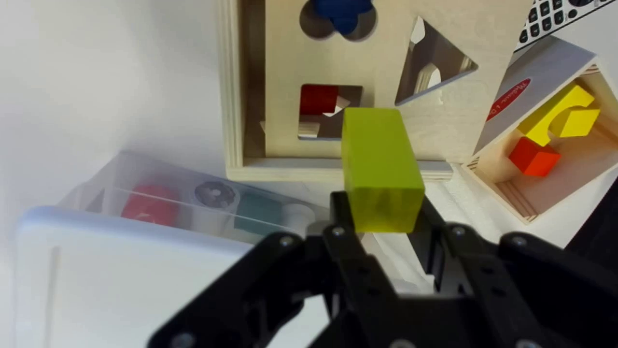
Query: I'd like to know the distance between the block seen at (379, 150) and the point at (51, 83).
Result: Approx. 302 millimeters.
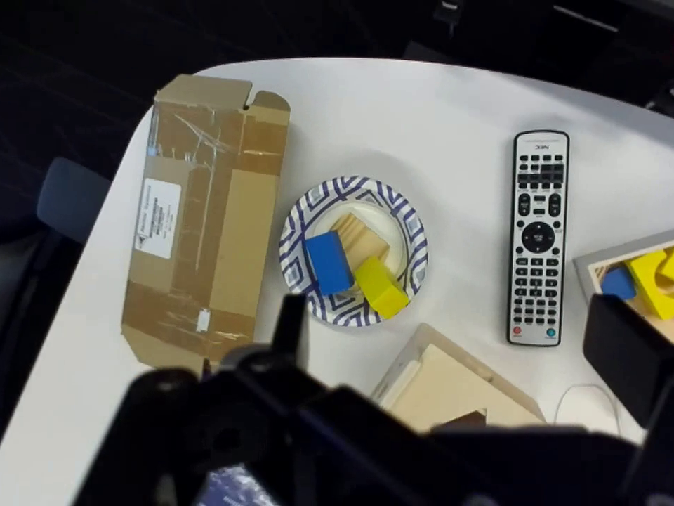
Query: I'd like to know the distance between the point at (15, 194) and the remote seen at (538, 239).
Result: Approx. 1623 millimeters.
